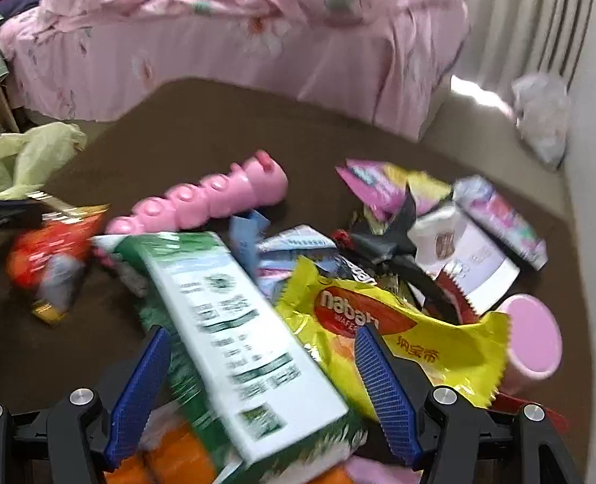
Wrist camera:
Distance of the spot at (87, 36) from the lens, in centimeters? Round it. 60
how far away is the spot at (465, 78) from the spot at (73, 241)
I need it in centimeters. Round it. 223
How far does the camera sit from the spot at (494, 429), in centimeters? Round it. 7
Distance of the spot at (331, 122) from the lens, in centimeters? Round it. 35
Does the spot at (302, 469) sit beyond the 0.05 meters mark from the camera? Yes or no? Yes
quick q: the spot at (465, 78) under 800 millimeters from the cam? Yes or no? No
